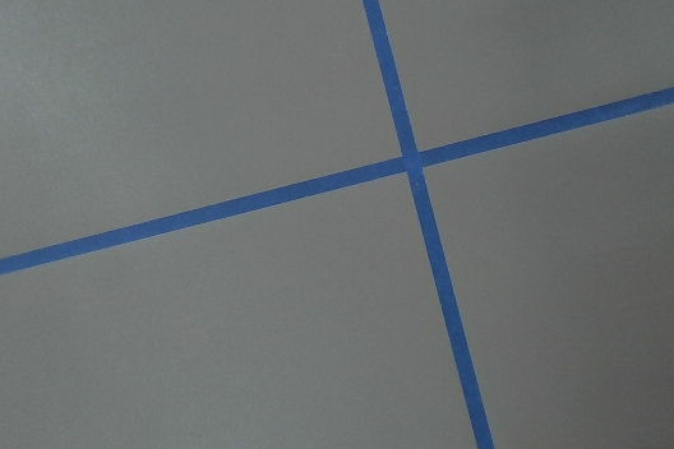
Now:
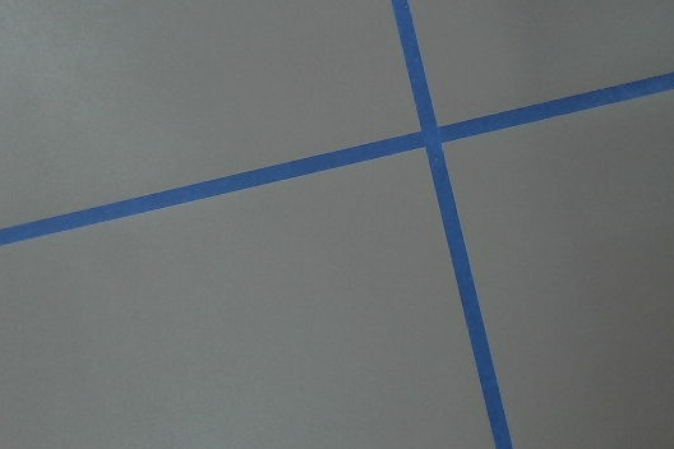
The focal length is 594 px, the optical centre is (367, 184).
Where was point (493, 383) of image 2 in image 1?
[477, 400]
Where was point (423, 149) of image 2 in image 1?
[404, 174]
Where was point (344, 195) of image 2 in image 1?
[328, 220]
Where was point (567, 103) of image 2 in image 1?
[542, 127]
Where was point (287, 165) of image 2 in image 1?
[273, 191]
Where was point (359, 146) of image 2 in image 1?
[342, 172]
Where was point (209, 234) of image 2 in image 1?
[199, 260]
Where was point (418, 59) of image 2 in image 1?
[397, 87]
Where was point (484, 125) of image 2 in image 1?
[463, 149]
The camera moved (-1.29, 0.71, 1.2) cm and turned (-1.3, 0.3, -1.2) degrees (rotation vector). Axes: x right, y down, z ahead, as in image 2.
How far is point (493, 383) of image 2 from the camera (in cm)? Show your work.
Match in image 1: (477, 400)
Lens distortion: small
With the camera's turn undone = (477, 400) rotated by (1.3, -0.3, 1.2) degrees = (469, 387)
Parallax in x = 469 - 493 = -24 px
Pixels from centre = 469 - 367 = 102 px
Depth = (focal length * move right - pixels from centre * move ahead) / parallax = (594 * (-1.29) - 102 * 1.2) / (-24) = (-766.26 - 122.4) / (-24) = -888.66 / (-24) = 37.0 cm
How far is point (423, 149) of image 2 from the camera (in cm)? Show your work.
Match in image 1: (404, 174)
Lens distortion: small
With the camera's turn undone = (404, 174) rotated by (1.3, -0.3, 1.2) degrees = (401, 161)
Parallax in x = 401 - 423 = -22 px
Pixels from centre = 401 - 367 = 34 px
Depth = (focal length * move right - pixels from centre * move ahead) / parallax = (594 * (-1.29) - 34 * 1.2) / (-22) = (-766.26 - 40.8) / (-22) = -807.06 / (-22) = 36.7 cm
